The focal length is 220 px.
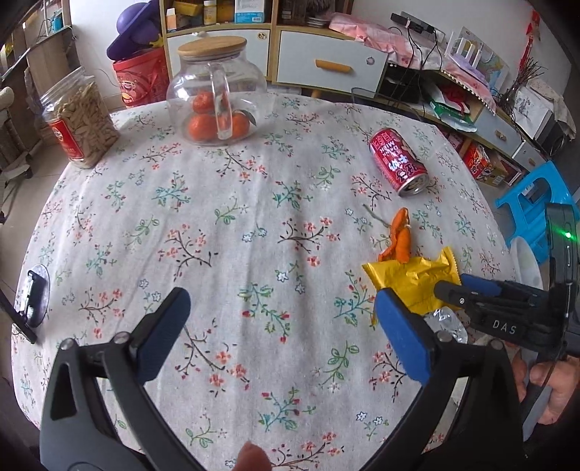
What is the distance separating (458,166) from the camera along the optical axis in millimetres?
312

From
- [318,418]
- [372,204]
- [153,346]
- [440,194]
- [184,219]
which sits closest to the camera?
[153,346]

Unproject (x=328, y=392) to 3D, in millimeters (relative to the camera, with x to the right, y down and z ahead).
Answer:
(36, 128, 136)

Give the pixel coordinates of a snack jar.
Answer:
(82,123)

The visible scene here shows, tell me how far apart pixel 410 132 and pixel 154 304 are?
462 millimetres

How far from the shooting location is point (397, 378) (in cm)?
14.1

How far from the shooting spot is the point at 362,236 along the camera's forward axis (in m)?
0.215

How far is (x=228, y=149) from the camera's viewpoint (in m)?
0.257

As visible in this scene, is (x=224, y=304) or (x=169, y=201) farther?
(x=169, y=201)

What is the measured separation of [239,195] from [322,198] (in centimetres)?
8.8

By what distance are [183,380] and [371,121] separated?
434 mm

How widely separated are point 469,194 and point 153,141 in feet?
1.662

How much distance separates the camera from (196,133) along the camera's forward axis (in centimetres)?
24.0

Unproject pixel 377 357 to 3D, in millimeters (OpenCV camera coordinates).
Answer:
(81, 110, 153)

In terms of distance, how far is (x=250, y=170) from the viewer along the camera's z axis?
9.54 inches

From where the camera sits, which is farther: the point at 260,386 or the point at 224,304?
the point at 224,304

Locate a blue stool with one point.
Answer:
[533, 203]

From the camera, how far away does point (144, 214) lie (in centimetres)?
20.1

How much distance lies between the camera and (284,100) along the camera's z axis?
0.332 meters
